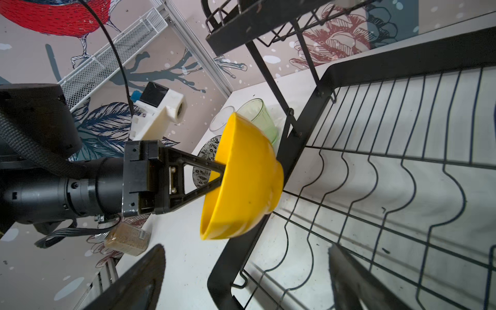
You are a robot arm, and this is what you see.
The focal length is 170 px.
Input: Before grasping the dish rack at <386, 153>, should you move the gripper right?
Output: Yep
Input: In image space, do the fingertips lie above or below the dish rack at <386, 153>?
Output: Below
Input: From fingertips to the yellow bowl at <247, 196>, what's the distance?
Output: 4.1 cm
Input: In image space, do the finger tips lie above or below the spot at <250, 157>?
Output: Below
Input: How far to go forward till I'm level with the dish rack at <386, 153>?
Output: 13.9 cm
